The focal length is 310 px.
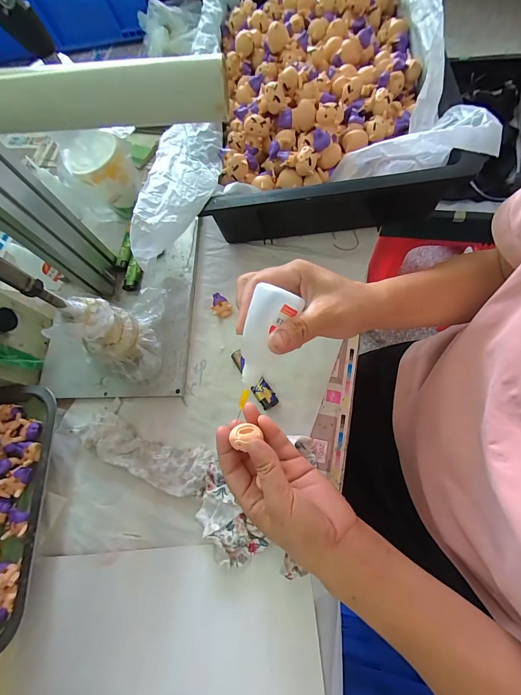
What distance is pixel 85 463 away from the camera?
0.362 metres

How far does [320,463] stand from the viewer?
0.331 metres

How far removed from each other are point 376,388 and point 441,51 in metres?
0.404

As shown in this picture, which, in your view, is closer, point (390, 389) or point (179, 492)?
point (179, 492)

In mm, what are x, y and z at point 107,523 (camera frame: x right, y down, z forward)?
(-172, 197, 342)

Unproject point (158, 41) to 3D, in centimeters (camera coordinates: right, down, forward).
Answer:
(-17.7, -52.8, 52.8)

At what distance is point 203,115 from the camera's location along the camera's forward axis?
0.403ft

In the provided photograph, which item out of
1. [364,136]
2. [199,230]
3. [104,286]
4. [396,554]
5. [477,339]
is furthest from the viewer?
[199,230]

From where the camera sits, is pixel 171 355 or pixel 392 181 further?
pixel 171 355

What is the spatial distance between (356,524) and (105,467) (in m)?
0.280

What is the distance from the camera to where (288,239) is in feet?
1.410

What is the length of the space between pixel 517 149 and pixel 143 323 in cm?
85.7

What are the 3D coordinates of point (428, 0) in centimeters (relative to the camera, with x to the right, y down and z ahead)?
(20.1, -41.5, 36.5)

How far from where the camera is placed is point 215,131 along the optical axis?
38.8 centimetres

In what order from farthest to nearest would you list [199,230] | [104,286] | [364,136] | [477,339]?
1. [199,230]
2. [104,286]
3. [364,136]
4. [477,339]

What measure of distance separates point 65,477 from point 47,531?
5.7 centimetres

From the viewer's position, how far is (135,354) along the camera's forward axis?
1.248 feet

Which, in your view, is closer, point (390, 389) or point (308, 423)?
point (308, 423)

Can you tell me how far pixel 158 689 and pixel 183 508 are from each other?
0.539 feet

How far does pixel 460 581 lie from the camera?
1.036ft

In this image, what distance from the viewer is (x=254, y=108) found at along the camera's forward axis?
0.375 meters

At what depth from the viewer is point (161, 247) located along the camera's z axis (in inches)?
14.03

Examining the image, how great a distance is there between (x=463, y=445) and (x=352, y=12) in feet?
1.967
